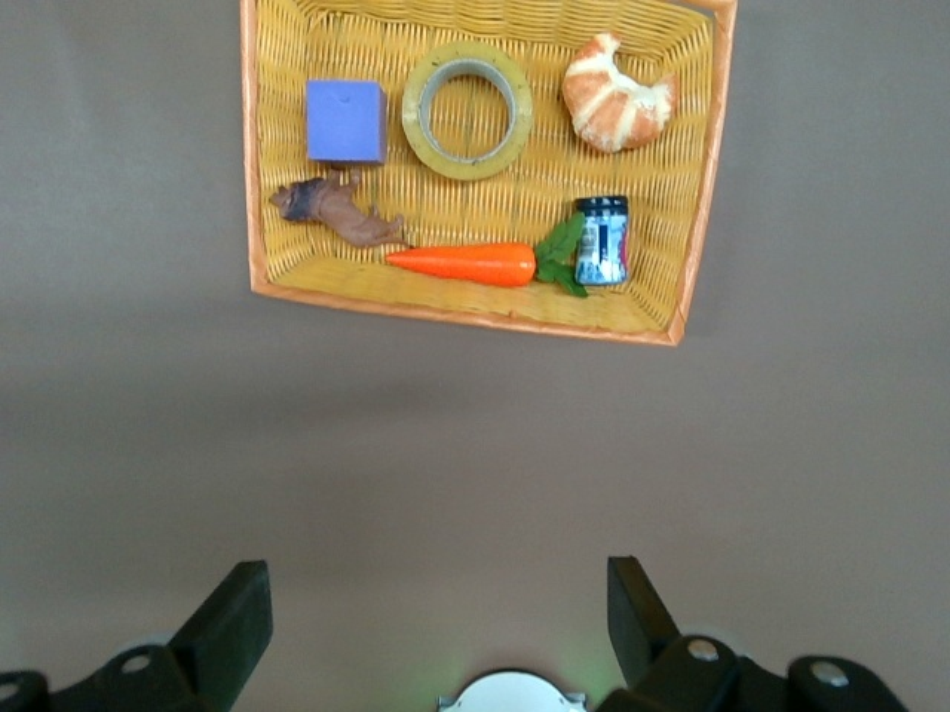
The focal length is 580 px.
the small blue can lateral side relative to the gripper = right
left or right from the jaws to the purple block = left
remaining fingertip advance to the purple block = 0.34 metres
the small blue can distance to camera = 0.52 metres
